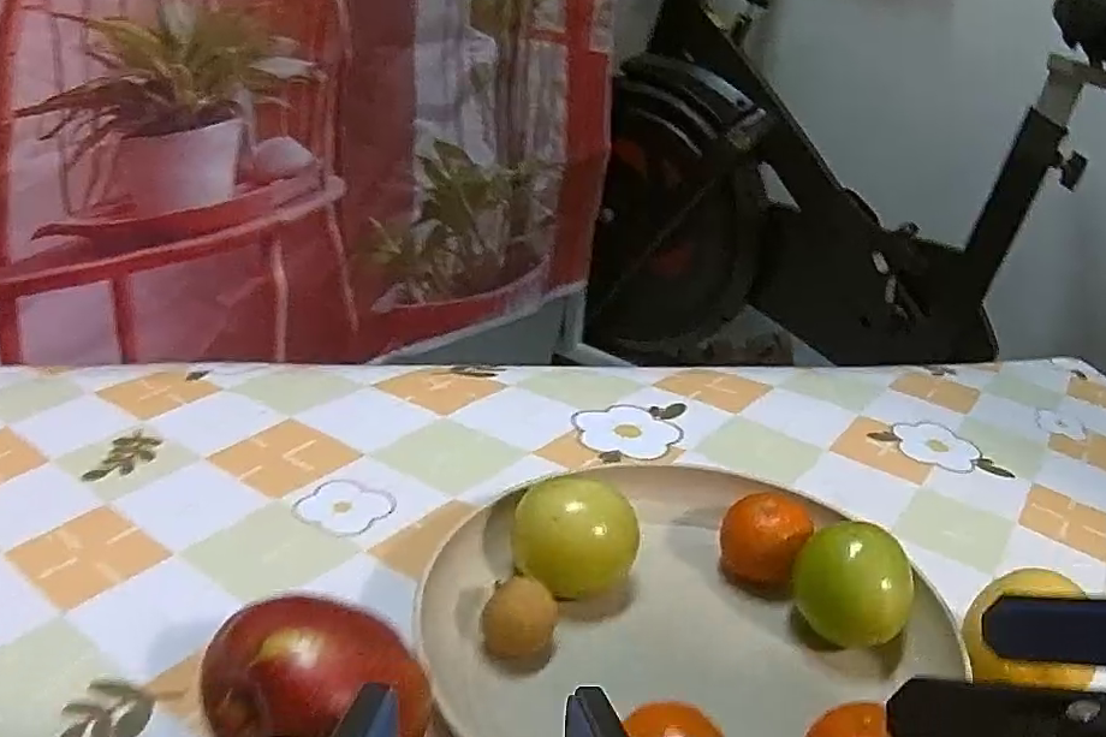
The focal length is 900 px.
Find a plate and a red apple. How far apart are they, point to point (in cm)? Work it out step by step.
Plate: at (748, 669), depth ≈ 31.5 cm
Red apple: at (303, 669), depth ≈ 23.7 cm
Offset in the image plane ≈ 14.7 cm
Depth offset = 31.5 - 23.7 = 7.8 cm
Total distance = √(offset in the image plane² + depth offset²) = √(14.7² + 7.8²) = 16.6 cm
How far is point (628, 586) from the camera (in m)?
0.351
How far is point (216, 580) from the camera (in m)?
0.353
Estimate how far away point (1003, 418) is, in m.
0.501
